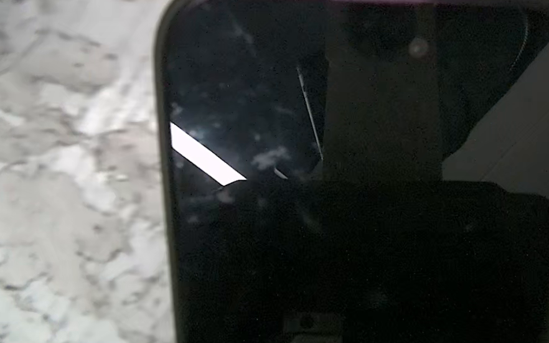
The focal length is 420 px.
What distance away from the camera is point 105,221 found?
0.098m

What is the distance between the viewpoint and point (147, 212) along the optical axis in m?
0.095

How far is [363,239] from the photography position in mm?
83

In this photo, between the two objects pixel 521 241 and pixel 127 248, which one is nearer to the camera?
pixel 521 241

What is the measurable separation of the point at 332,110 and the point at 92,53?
47 millimetres

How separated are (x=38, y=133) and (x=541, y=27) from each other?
0.324ft

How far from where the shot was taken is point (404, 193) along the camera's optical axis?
0.079m

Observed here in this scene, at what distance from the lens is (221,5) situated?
0.077 meters

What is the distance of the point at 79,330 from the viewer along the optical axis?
0.108 meters

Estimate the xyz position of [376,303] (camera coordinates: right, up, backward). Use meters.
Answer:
(0.022, -0.026, -0.086)

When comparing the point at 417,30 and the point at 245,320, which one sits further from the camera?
the point at 245,320

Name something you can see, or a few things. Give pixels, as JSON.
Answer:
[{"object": "phone", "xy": [361, 107]}]

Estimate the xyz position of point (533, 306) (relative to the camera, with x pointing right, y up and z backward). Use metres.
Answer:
(0.054, -0.027, -0.080)

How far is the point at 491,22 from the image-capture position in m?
0.067

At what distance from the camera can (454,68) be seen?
71mm

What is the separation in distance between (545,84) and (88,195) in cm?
9.3

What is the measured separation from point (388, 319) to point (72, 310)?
70 mm
